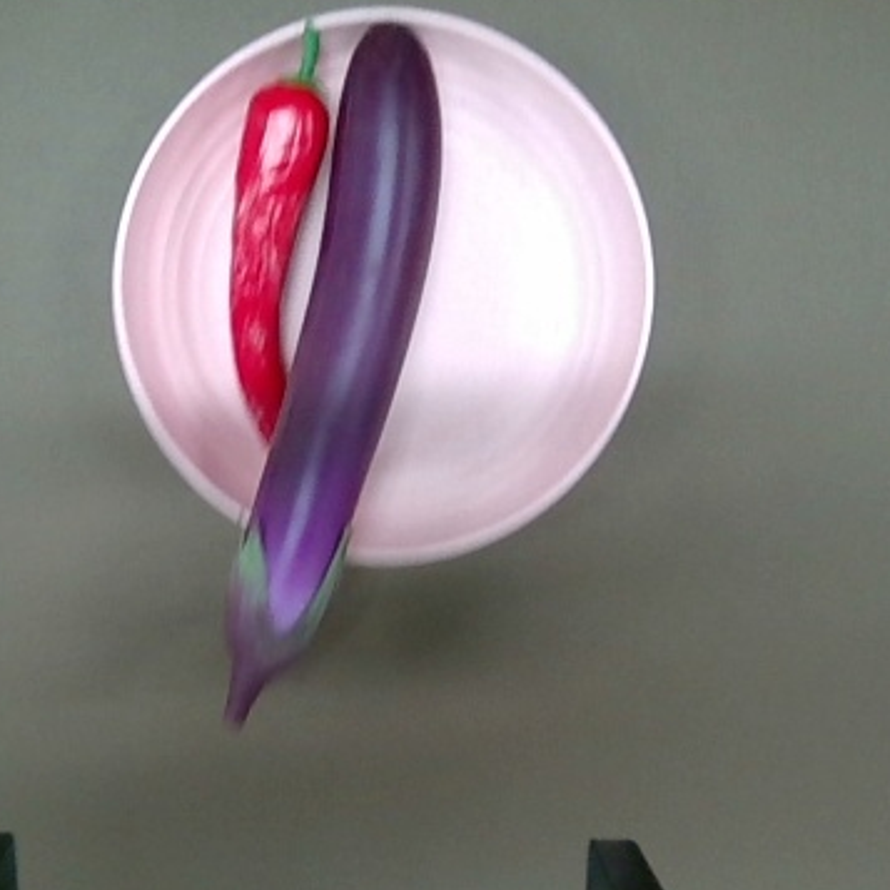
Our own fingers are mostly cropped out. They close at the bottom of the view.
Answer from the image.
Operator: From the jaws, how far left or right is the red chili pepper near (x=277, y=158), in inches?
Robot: 0.8 inches left or so.
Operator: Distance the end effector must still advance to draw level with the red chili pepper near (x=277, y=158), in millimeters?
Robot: Something like 189 millimeters.
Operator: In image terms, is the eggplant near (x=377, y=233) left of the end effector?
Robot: no
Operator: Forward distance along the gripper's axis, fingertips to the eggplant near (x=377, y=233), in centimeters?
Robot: 17.6 centimeters or so.
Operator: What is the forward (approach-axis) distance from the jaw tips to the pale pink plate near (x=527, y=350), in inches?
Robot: 8.8 inches forward.
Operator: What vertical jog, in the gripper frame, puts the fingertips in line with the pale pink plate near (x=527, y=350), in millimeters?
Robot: It's 98 millimeters up in the gripper's frame.
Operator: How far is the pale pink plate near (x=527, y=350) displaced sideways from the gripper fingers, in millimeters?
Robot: It comes to 73 millimeters right.
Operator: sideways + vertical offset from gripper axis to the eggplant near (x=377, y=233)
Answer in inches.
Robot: It's 0.5 inches right and 5.3 inches up.
